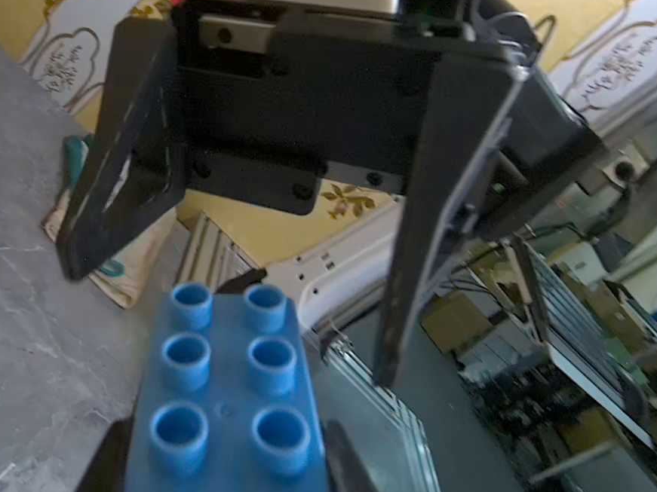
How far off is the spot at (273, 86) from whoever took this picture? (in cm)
Close to 15.8 centimetres.
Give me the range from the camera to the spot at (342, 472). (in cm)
About 7.9 centimetres.
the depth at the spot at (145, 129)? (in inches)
Somewhere near 6.0 inches.
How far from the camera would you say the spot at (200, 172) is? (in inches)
It's 7.2 inches away.
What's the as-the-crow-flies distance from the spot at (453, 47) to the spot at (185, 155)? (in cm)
9.4 centimetres
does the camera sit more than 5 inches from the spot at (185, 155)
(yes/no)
yes
